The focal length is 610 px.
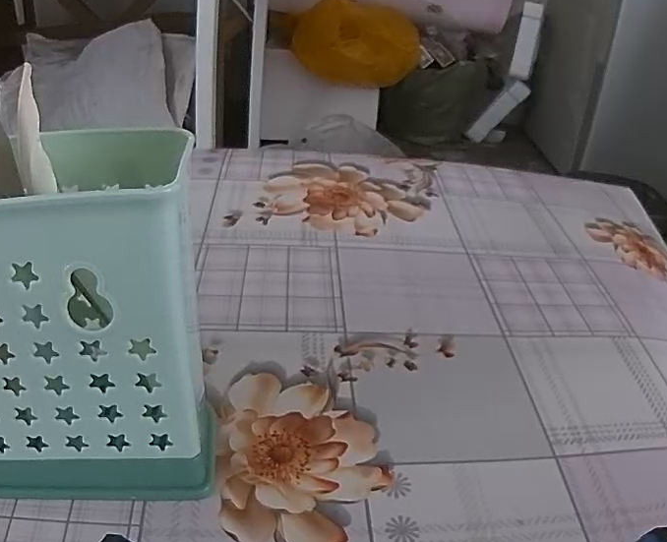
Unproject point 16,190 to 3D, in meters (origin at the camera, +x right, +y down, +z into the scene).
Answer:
(-0.124, -0.036, 0.213)

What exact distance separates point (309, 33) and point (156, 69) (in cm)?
42.0

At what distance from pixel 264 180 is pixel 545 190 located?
0.27 meters

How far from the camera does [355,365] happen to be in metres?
0.33

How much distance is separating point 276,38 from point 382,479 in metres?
1.66

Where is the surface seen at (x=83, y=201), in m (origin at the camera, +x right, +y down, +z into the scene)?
(-0.074, -0.023, 0.169)

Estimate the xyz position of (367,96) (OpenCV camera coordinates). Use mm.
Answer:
(89, -504, 1695)

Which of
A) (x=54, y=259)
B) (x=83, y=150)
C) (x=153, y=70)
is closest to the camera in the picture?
(x=54, y=259)

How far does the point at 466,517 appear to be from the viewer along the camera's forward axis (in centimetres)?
24.2

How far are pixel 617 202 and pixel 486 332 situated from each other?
31.1cm

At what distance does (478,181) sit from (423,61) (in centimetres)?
133.3

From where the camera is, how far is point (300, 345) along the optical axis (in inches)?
13.24

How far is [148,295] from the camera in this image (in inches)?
7.55

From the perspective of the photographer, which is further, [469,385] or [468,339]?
[468,339]

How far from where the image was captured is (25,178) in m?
0.20

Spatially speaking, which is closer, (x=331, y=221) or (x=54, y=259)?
(x=54, y=259)

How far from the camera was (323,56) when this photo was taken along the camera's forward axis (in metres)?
1.60

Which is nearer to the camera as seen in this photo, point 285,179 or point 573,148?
point 285,179

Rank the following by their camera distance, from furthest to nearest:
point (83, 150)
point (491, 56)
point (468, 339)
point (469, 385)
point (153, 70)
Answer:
point (491, 56)
point (153, 70)
point (468, 339)
point (469, 385)
point (83, 150)

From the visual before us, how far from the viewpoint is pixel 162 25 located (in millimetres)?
1587

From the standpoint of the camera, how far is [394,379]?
0.32m

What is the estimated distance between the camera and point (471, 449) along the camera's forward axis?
278 millimetres

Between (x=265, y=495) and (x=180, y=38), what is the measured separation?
1.47 metres
